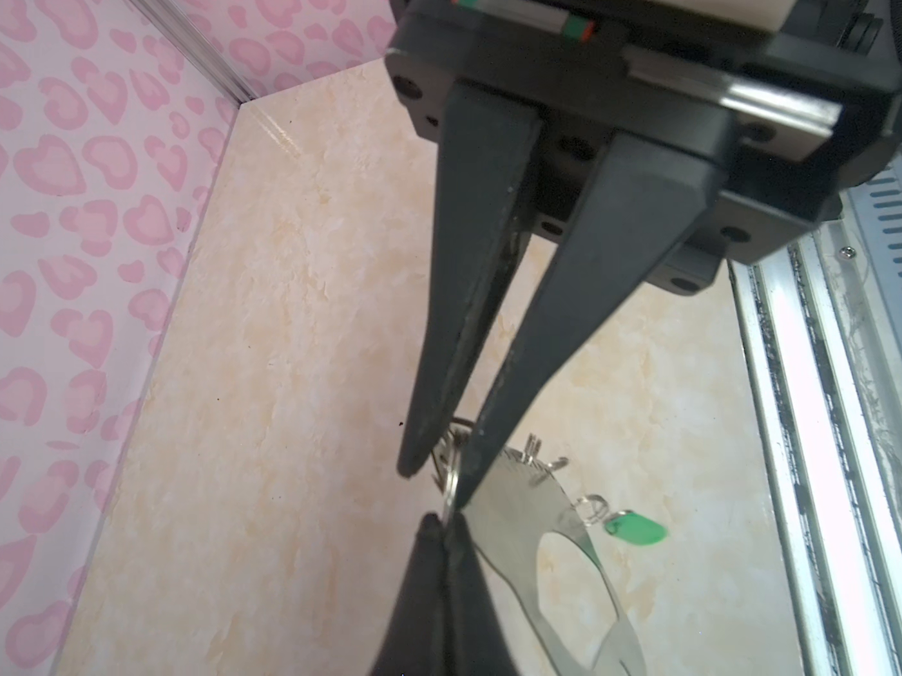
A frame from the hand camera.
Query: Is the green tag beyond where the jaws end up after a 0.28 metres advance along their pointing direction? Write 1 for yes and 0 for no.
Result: 0
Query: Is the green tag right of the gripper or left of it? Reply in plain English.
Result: Pretty sure it's right.
